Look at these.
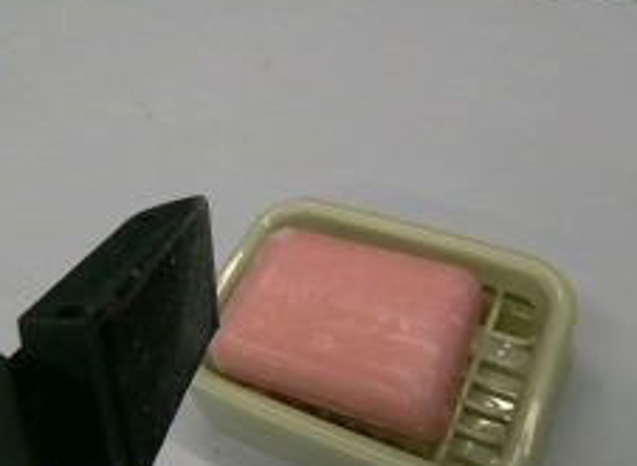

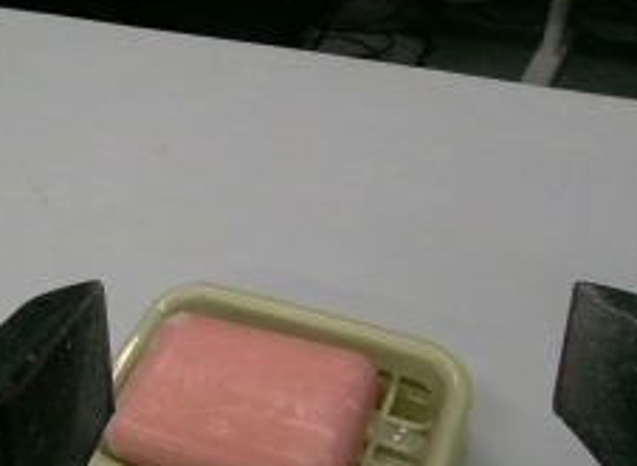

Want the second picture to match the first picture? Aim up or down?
down

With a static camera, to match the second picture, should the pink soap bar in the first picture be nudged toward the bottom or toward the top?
toward the bottom

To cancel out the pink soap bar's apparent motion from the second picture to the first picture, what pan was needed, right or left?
right

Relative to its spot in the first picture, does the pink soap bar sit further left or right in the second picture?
left

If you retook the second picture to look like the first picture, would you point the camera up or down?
down

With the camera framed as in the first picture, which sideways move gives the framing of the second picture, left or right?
right

